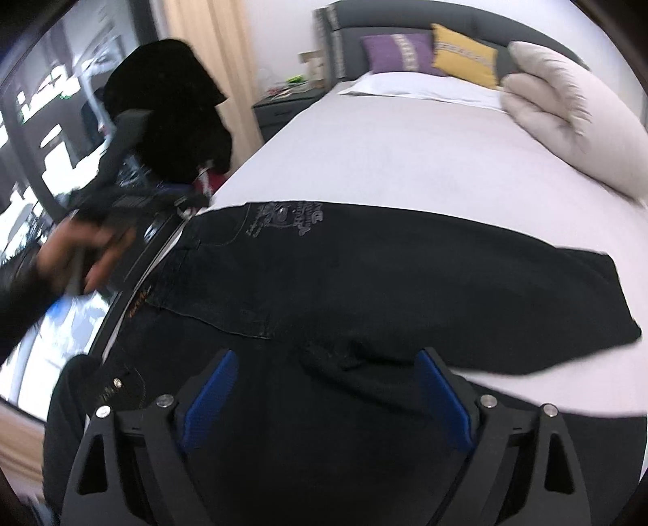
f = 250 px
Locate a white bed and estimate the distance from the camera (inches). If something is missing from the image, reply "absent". x=425, y=162, 20.1 inches
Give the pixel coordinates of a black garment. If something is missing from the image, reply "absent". x=178, y=109
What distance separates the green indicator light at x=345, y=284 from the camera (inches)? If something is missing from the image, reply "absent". absent
